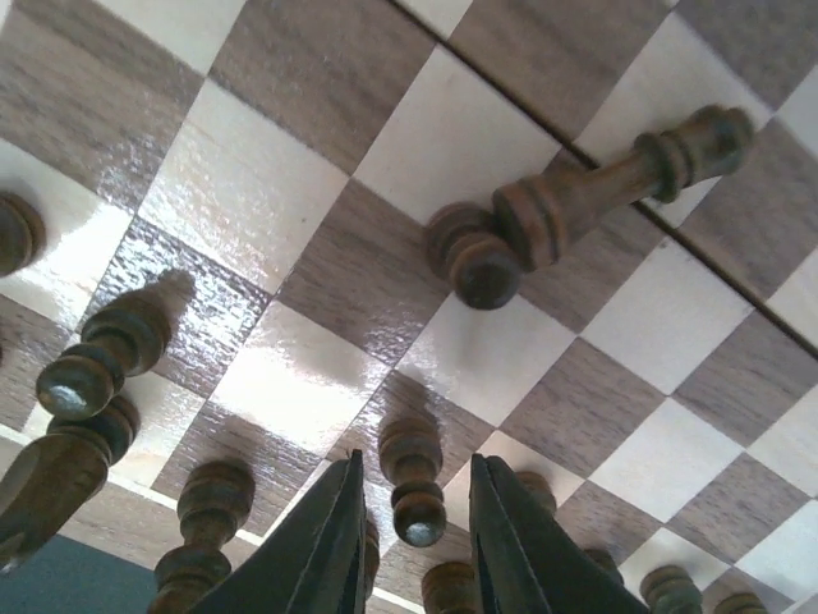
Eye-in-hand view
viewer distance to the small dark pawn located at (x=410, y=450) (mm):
111
